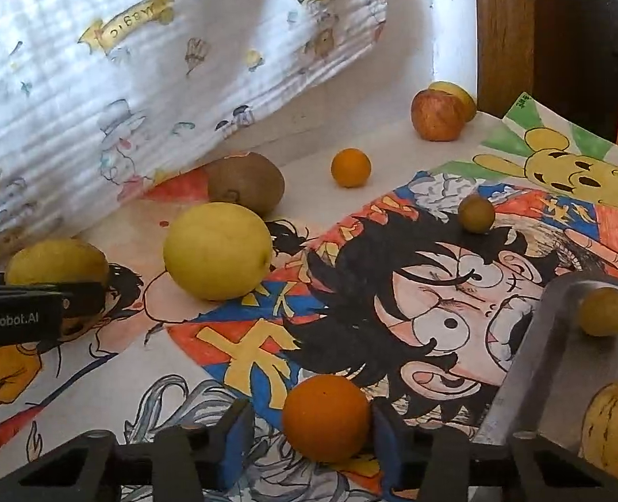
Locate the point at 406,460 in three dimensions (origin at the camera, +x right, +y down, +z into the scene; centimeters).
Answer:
(2.2, 4.6, 8.6)

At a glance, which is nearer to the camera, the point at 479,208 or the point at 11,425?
the point at 11,425

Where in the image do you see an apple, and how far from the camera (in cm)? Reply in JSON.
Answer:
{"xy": [436, 115], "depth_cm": 43.8}

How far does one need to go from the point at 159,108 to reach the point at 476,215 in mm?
228

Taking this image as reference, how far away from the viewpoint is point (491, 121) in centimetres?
49.6

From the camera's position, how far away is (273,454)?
0.490ft

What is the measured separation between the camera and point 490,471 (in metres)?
0.077

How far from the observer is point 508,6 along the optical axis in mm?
424

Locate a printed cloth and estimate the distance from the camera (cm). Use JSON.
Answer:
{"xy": [76, 53], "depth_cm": 21.8}

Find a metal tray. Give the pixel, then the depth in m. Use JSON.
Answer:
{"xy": [525, 364], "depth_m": 0.164}

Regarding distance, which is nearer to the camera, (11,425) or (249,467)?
(249,467)

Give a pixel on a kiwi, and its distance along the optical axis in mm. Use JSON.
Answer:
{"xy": [249, 183], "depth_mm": 299}

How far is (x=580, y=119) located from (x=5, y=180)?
2.544 ft

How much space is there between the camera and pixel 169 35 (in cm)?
25.9

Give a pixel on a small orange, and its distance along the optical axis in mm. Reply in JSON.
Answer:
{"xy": [326, 418], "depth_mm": 136}

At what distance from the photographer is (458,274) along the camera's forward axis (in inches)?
9.40

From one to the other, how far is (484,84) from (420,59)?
8.8cm

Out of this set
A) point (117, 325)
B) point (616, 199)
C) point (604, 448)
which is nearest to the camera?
point (604, 448)

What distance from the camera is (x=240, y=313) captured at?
8.84 inches

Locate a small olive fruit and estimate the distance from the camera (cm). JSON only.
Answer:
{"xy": [603, 312], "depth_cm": 17.9}

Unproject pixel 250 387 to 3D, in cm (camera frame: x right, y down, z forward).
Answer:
(-2.5, 5.9, 17.8)

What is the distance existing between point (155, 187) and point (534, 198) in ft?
0.952

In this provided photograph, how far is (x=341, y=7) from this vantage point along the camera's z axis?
360 millimetres
